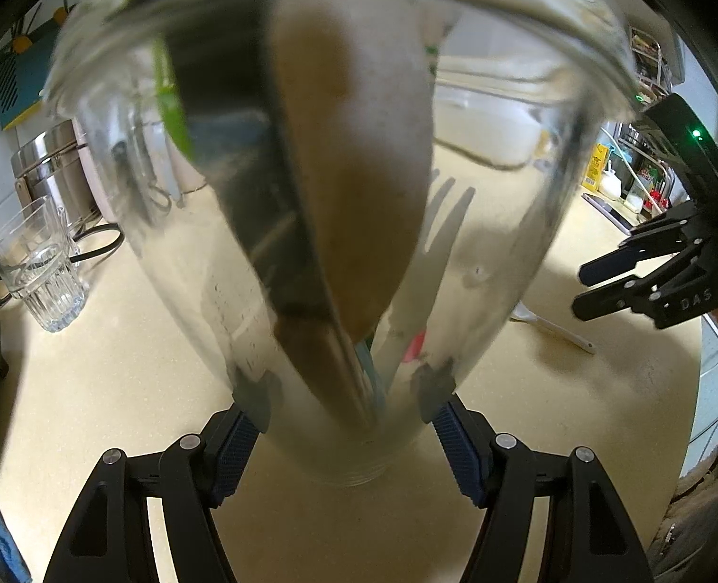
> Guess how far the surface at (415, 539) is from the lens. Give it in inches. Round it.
4
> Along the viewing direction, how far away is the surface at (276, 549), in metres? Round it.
0.09
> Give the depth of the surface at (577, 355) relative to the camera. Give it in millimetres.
180
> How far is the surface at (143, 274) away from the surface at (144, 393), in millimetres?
138
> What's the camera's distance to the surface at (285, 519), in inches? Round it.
4
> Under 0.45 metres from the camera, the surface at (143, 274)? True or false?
True
